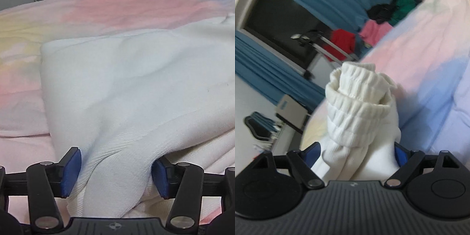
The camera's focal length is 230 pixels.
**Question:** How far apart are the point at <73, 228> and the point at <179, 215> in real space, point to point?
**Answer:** 0.033 meters

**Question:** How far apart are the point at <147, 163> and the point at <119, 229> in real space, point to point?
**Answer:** 0.064 meters

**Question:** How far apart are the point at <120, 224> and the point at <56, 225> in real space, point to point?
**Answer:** 0.019 meters

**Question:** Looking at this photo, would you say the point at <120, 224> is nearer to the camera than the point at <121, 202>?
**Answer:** Yes

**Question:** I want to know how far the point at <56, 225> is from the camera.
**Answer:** 0.063 meters

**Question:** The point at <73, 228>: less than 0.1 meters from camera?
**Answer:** Yes

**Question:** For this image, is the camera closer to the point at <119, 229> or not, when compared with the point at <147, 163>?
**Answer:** Yes

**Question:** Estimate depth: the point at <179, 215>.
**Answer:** 0.069 meters

